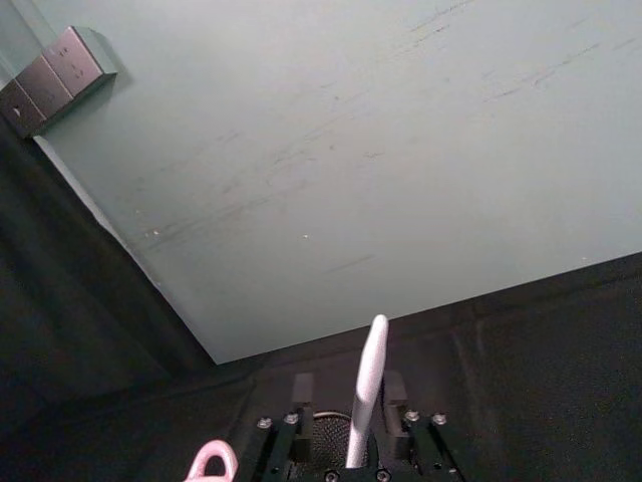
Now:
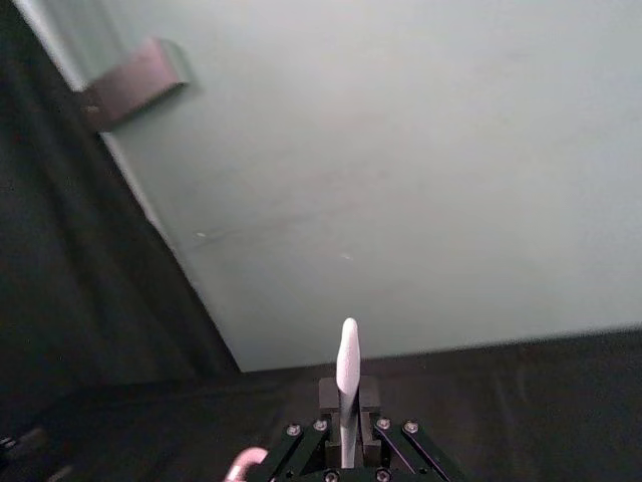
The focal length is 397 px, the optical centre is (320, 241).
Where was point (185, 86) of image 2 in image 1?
[114, 78]
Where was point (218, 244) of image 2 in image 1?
[174, 240]
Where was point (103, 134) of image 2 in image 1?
[35, 137]
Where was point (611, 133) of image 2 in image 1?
[546, 83]
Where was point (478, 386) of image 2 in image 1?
[438, 346]
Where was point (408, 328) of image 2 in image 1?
[376, 300]
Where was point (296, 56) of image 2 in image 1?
[226, 34]
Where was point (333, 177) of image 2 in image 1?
[282, 157]
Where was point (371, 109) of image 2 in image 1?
[311, 83]
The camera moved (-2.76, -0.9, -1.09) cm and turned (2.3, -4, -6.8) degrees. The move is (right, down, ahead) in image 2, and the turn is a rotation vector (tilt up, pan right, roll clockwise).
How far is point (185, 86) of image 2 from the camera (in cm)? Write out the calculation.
Match in image 1: (114, 78)
Lens distortion: small
Corrected for the turn = (114, 78) rotated by (-2.3, 4, 6.8) degrees = (169, 81)
Shift in x = 169 − 185 = -16 px
Pixels from centre = 169 − 320 = -151 px
Depth = (focal length × move right − pixels from centre × move ahead) / shift = (397 × (-2.76) − (-151) × (-1.09)) / (-16) = (-1095.72 − 164.59) / (-16) = -1260.31 / (-16) = 78.8 cm
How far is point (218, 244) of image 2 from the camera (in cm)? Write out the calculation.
Match in image 1: (174, 240)
Lens distortion: small
Corrected for the turn = (174, 240) rotated by (-2.3, 4, 6.8) degrees = (205, 240)
Shift in x = 205 − 218 = -13 px
Pixels from centre = 205 − 320 = -115 px
Depth = (focal length × move right − pixels from centre × move ahead) / shift = (397 × (-2.76) − (-115) × (-1.09)) / (-13) = (-1095.72 − 125.35) / (-13) = -1221.07 / (-13) = 93.9 cm
